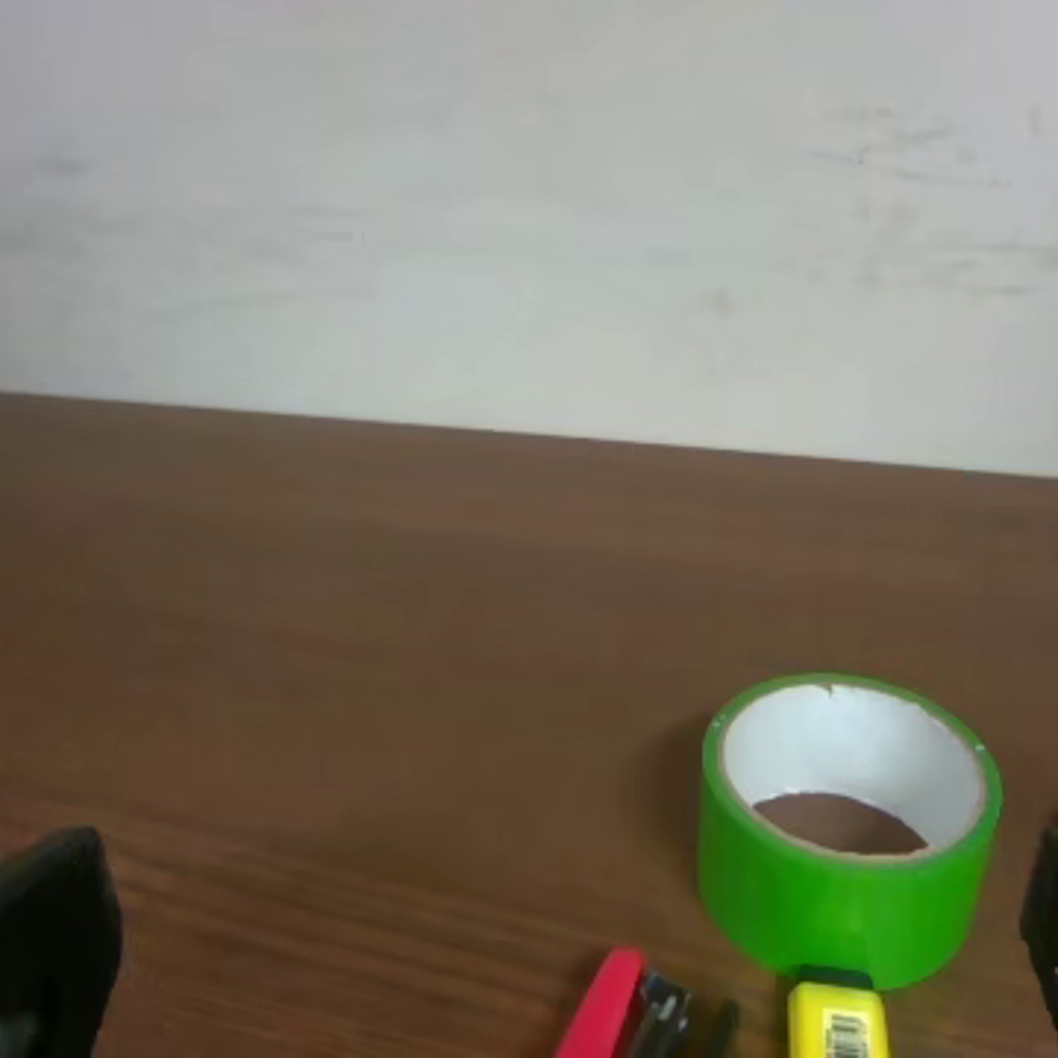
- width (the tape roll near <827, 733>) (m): 0.079
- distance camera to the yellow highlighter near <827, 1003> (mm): 258
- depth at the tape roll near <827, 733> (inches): 13.1
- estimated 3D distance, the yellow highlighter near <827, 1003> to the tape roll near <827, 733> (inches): 3.8
